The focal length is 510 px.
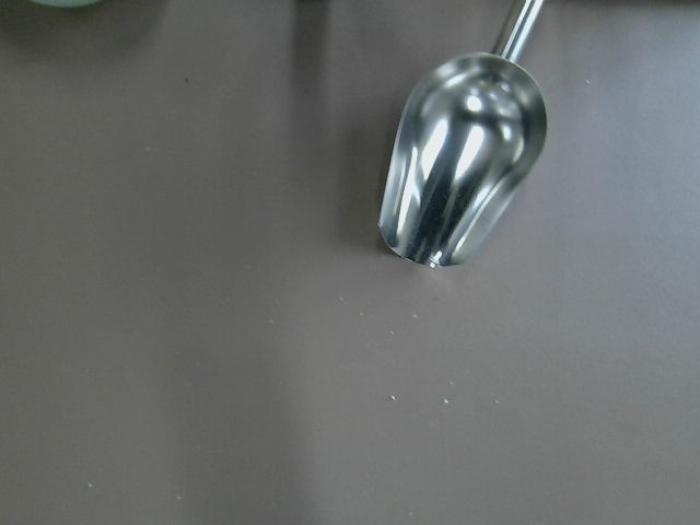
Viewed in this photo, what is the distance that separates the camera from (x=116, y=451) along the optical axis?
36.9 centimetres

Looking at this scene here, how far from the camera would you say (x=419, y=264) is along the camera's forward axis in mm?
376

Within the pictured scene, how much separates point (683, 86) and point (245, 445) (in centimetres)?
42.5

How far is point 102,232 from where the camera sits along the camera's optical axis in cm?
37.1

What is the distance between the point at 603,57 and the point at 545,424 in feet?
0.919

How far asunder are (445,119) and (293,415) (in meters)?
0.238

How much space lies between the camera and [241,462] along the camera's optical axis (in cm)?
37.1

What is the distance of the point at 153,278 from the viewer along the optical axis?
1.219 ft

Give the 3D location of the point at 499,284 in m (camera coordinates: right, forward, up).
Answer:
(0.110, 0.378, -0.018)

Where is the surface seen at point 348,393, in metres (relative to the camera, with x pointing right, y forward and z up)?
(-0.002, 0.374, -0.098)

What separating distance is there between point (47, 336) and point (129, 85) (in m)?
0.193

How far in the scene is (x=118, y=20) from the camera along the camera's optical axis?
1.223 ft

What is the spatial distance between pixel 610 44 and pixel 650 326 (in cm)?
21.5

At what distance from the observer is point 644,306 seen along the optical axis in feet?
1.246

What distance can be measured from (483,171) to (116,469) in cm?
34.1

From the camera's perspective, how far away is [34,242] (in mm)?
370

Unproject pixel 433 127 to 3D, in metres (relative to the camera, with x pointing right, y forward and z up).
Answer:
(0.057, 0.349, 0.092)

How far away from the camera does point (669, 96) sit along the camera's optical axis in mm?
382
